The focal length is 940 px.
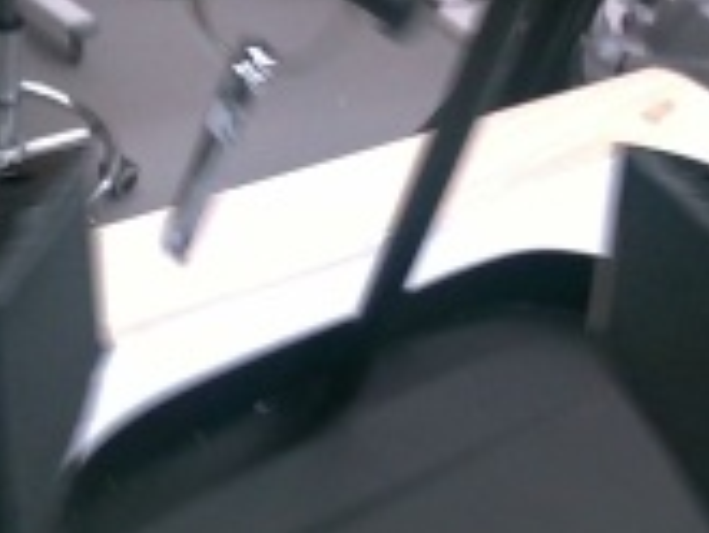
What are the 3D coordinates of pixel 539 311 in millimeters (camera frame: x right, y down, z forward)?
(75, 18, 397)

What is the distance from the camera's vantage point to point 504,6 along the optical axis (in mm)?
241

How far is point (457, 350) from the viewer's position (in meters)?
0.367

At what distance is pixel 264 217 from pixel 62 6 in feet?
4.495

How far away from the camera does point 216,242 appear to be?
400 mm

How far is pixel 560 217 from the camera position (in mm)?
463

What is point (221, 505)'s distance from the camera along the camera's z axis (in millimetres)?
286

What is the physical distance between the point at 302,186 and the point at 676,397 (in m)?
0.363

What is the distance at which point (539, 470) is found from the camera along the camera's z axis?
33.6 cm

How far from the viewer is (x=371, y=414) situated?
1.085ft

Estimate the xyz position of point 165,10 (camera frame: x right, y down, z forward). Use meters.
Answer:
(-0.389, -0.525, 1.860)

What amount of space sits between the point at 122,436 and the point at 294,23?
181.4cm

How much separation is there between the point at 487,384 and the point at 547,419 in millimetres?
25

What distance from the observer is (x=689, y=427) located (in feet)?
0.310

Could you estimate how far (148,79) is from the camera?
165.1 centimetres

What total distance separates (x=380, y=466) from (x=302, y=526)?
3.8 centimetres

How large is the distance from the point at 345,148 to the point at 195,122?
266mm

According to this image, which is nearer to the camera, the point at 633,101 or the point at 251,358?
the point at 251,358

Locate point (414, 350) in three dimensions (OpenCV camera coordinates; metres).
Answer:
(0.022, 0.031, 0.359)

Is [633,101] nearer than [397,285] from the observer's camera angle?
No
